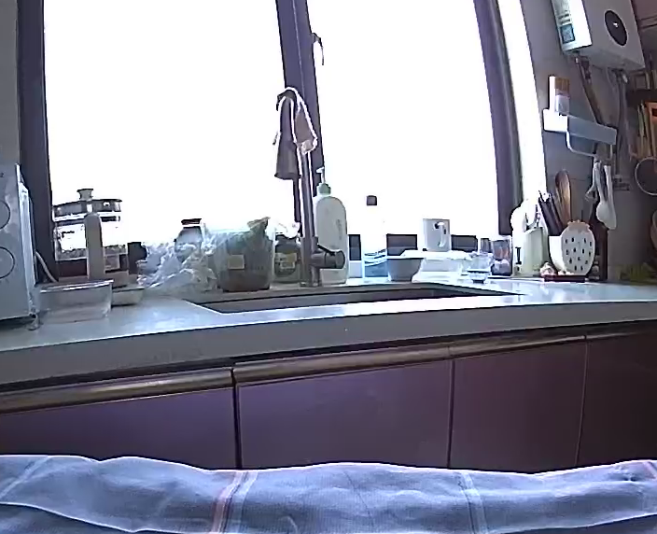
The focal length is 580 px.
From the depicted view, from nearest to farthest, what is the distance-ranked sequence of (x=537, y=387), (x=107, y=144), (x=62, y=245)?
(x=537, y=387), (x=62, y=245), (x=107, y=144)

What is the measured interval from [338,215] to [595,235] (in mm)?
882

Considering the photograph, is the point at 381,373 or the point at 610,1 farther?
the point at 610,1

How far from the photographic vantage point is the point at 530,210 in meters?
1.668

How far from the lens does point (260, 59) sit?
4.714ft

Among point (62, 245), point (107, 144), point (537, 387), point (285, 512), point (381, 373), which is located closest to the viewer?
point (285, 512)

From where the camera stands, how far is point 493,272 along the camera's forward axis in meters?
1.596

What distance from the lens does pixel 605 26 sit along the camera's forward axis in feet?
5.416

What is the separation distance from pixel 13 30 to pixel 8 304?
70.6 centimetres

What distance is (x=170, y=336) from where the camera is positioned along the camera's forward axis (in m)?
0.658

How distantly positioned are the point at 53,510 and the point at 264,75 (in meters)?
1.296

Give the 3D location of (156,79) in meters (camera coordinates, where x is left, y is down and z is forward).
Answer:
(0.392, -0.475, 1.322)

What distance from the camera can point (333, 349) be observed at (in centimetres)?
75.5

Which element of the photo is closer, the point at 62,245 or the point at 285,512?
the point at 285,512

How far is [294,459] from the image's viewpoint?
2.384 feet

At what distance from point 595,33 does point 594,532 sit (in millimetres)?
1765

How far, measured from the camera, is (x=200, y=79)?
1369 mm

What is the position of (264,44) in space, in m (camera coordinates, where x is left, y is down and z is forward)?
(0.139, -0.595, 1.442)

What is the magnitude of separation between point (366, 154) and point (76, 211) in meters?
0.823

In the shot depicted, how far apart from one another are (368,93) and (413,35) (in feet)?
0.944

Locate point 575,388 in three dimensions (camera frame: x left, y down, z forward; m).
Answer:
(-0.462, 0.194, 0.978)

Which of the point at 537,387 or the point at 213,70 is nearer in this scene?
the point at 537,387

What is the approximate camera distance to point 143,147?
4.287 ft
